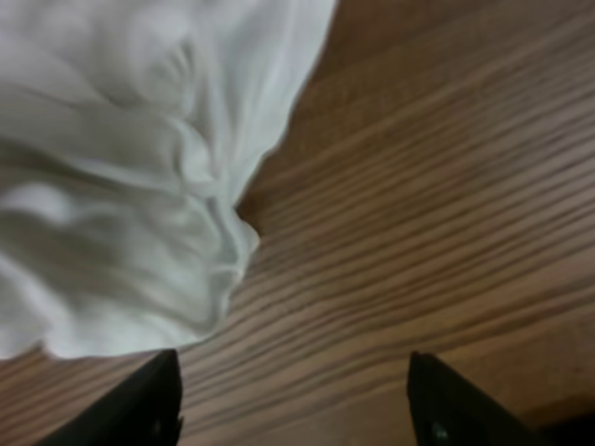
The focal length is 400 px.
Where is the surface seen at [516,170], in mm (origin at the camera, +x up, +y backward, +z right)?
(24, -177, 98)

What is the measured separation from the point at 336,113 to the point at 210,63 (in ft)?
0.180

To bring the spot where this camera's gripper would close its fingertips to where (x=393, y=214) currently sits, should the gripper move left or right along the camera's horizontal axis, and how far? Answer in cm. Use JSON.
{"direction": "right", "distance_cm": 4.4}

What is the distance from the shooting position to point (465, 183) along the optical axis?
0.181m

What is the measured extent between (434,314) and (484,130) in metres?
0.098

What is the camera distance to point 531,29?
0.501 ft

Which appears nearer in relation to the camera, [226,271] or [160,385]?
[160,385]

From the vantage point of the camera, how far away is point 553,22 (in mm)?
152

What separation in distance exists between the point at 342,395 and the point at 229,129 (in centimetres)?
16.9

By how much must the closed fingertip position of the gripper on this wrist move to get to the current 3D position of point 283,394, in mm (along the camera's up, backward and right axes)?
(-69, -146, -10)

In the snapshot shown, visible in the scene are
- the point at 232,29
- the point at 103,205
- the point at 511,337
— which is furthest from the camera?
the point at 511,337

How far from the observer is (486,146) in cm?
17.3

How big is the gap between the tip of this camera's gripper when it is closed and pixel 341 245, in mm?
106

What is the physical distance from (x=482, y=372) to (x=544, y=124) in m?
0.143

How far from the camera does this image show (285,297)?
0.211 meters

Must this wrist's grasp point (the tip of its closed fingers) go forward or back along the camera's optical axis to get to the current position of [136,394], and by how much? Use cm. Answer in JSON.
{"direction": "back", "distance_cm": 2.6}

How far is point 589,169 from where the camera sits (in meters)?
0.176

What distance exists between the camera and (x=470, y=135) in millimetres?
171

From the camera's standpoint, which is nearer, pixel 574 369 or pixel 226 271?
pixel 226 271

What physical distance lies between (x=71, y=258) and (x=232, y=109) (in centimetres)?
10.3

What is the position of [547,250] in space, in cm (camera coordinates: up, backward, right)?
(-1.4, -19.4, 12.3)

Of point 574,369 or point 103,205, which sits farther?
point 574,369

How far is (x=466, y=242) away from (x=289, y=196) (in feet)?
0.291

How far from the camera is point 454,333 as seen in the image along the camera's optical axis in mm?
218

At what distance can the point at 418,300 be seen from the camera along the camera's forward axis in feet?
0.685

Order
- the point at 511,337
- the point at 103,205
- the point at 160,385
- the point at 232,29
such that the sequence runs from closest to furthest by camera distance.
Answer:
1. the point at 160,385
2. the point at 232,29
3. the point at 103,205
4. the point at 511,337

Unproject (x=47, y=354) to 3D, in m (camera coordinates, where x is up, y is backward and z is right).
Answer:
(-0.076, -0.232, -0.144)
